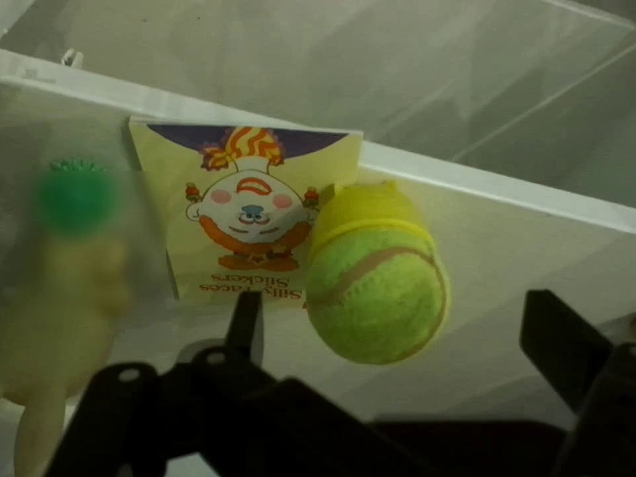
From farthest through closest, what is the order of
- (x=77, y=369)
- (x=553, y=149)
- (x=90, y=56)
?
(x=553, y=149), (x=90, y=56), (x=77, y=369)

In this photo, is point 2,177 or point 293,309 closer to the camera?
point 2,177

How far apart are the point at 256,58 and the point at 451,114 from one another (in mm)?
219

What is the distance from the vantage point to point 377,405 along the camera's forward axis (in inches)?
18.15

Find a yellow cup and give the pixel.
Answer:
[371, 202]

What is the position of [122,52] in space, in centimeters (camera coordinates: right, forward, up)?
(-20.2, 49.7, 19.2)

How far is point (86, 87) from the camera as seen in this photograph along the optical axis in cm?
20.9

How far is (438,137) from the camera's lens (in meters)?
0.564

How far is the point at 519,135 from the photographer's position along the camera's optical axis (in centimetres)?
55.9

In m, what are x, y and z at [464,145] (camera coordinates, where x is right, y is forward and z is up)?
(0.170, 0.571, 0.108)

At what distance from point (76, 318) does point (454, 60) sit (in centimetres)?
42.2

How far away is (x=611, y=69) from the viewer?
1.623ft

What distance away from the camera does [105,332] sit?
0.240m

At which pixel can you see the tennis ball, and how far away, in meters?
[377, 299], 0.191 meters

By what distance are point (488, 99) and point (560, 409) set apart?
1.039 ft

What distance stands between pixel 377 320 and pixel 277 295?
0.438ft

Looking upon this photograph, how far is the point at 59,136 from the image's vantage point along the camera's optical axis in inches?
8.70

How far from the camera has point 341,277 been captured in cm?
19.9

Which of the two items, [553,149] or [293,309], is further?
[553,149]

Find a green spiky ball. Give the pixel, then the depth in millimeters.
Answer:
(76, 199), 221 millimeters

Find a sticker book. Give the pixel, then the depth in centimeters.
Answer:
(255, 219), 25.7 centimeters
